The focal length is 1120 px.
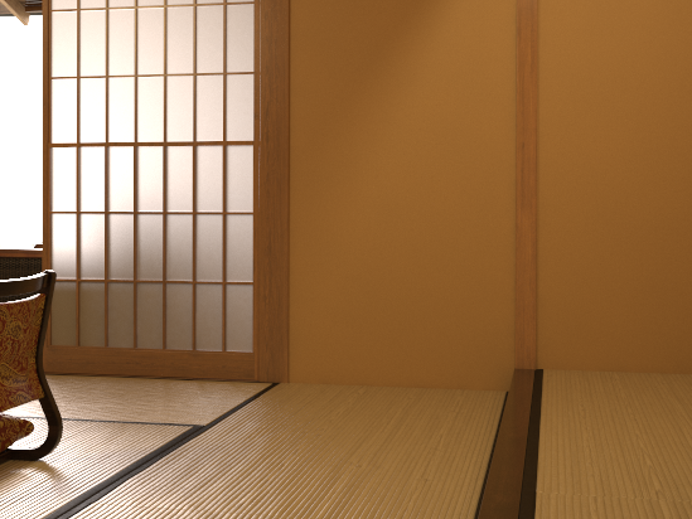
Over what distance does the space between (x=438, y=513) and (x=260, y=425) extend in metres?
1.16

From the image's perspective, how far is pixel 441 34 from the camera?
4480 mm

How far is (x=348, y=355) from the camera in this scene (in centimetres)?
460

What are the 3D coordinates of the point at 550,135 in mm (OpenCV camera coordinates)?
(801, -489, 4422)

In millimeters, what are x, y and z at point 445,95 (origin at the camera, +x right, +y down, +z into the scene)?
(398, -660, 4485)

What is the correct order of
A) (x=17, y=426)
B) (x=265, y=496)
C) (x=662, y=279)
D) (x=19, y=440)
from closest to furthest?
(x=265, y=496) → (x=17, y=426) → (x=19, y=440) → (x=662, y=279)

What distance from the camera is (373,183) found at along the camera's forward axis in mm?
4554

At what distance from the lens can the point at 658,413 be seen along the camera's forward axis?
352 centimetres

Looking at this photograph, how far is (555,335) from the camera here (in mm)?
4454

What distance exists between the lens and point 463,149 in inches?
177

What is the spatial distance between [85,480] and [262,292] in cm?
178

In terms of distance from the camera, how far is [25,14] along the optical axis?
8381mm

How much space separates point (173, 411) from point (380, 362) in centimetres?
98

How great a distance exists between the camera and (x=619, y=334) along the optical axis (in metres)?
4.41

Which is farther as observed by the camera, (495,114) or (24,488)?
(495,114)

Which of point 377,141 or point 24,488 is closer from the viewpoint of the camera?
point 24,488

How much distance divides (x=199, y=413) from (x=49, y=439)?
846 mm

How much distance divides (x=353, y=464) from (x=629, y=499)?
3.04 feet

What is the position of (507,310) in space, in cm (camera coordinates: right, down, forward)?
(64, 20, 448)

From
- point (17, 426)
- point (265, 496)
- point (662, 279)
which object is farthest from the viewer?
point (662, 279)

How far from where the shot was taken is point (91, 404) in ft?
13.4

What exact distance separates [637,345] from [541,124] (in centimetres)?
94

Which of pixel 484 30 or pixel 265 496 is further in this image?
pixel 484 30
